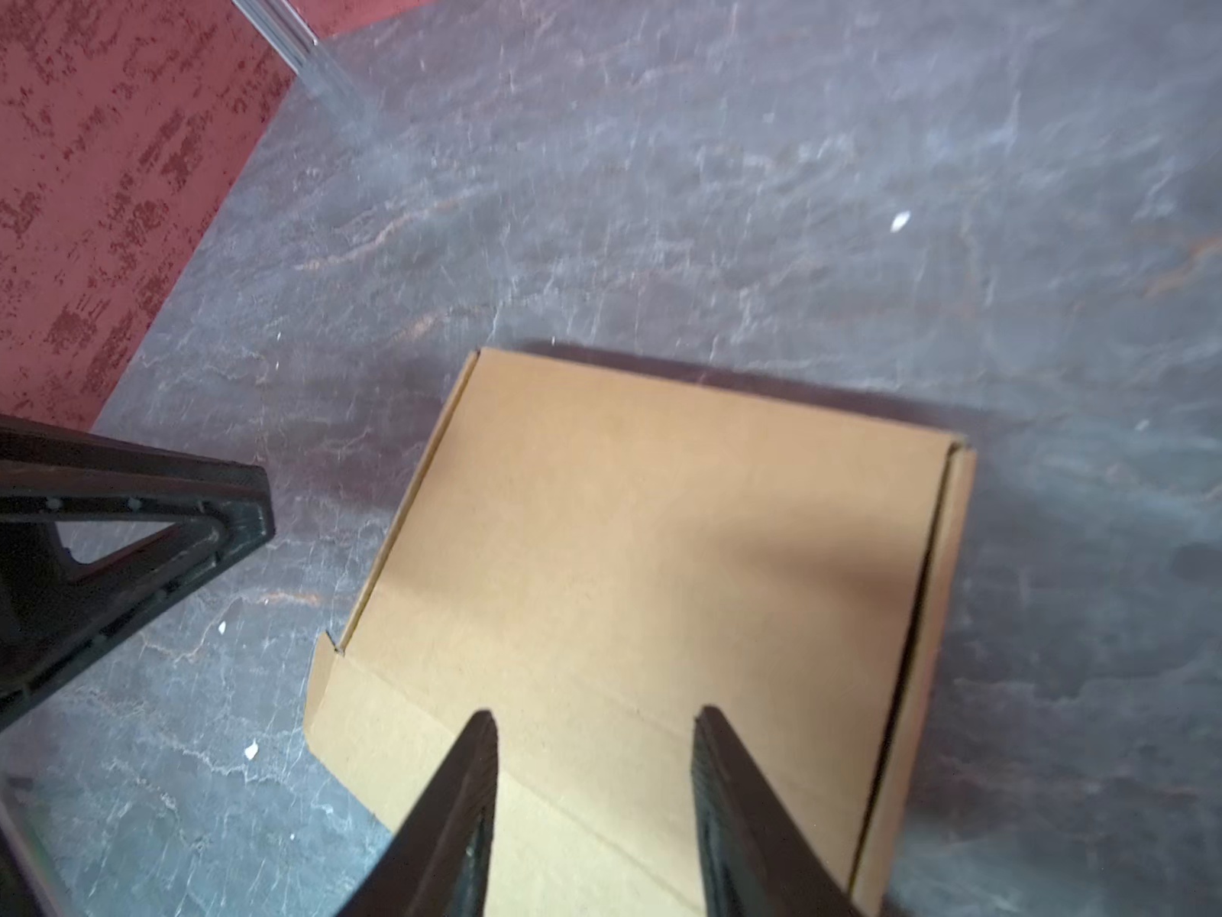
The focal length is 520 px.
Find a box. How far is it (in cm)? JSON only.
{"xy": [654, 549], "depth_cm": 17.7}
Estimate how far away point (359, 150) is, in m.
0.474
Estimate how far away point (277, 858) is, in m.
0.244
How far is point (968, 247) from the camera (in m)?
0.208
